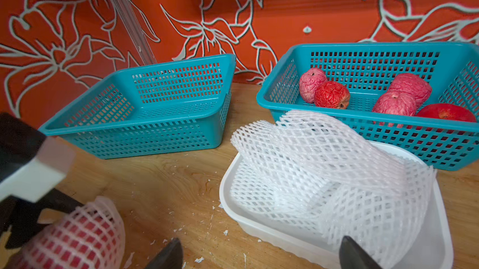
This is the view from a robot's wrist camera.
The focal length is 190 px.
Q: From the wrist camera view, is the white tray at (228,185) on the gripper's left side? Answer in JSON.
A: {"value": true}
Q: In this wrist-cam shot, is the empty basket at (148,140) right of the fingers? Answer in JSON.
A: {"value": false}
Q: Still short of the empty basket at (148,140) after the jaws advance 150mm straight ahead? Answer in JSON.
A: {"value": true}
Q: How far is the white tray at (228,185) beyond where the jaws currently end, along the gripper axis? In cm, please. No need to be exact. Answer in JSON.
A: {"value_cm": 14}
